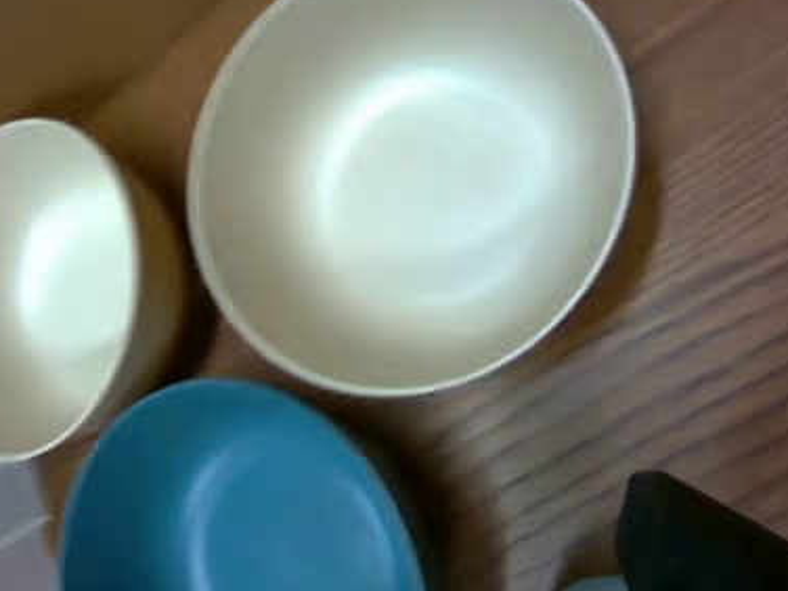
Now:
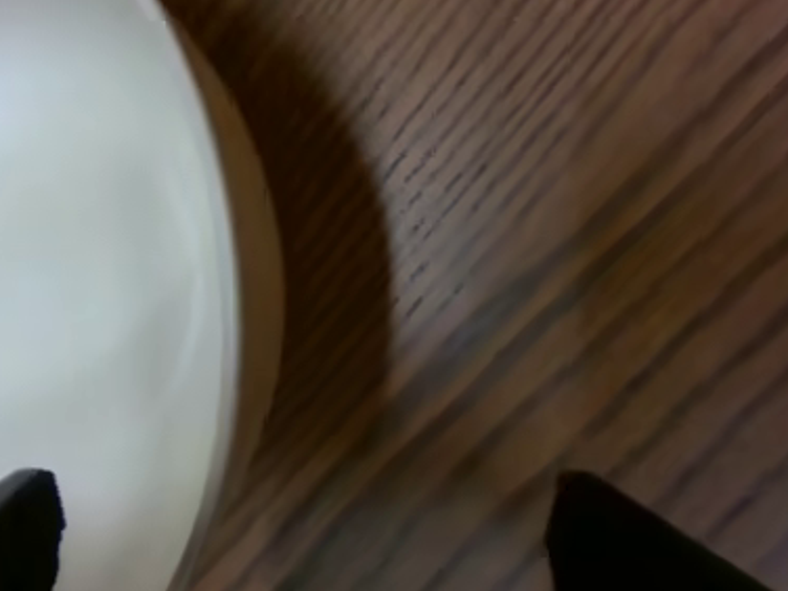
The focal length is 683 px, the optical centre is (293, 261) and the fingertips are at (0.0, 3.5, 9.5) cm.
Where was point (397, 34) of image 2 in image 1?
[699, 114]
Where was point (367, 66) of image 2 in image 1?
[677, 125]
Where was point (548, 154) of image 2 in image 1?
[772, 199]
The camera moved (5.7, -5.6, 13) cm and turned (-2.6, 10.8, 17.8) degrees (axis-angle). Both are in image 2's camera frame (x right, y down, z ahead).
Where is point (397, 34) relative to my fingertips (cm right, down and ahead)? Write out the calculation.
Same point in image 1: (699, 114)
Lens distortion: too large to triangulate
Depth by eye ≈ 14.5 cm
Right of the camera = (x − centre x) × depth ÷ focal length = (397 − 293) × 14.5 ÷ 683 = 2.2 cm
Down from the camera = (y − centre y) × depth ÷ focal length = (34 − 261) × 14.5 ÷ 683 = -4.8 cm
Offset = (right, down, depth) − fingertips = (2.2, -4.8, 14.5) − (0.0, 3.5, 9.5) = (2.2, -8.3, 5.0) cm
Would the fingertips close on that exact spot? no
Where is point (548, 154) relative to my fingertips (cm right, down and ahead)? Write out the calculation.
Same point in image 1: (772, 199)
Lens distortion: small
With the camera's turn undone = (772, 199) rotated by (2.6, -10.8, -17.8) degrees = (565, 64)
Shift in y = 64 − 154 = -90 px
Pixels from centre = 64 − 261 = -197 px
Depth = (focal length × move down − pixels from centre × move ahead) ÷ shift = (683 × (-5.6) − (-197) × 13) ÷ (-90) = (-3824.8 − (-2561)) ÷ (-90) = -1263.8 ÷ (-90) = 14.0 cm
Right of the camera = (x − centre x) × depth ÷ focal length = (548 − 293) × 14.0 ÷ 683 = 5.2 cm
Down from the camera = (y − centre y) × depth ÷ focal length = (154 − 261) × 14.0 ÷ 683 = -2.2 cm
Offset = (right, down, depth) − fingertips = (5.2, -2.2, 14.0) − (0.0, 3.5, 9.5) = (5.2, -5.7, 4.5) cm
Would the fingertips close on that exact spot? no
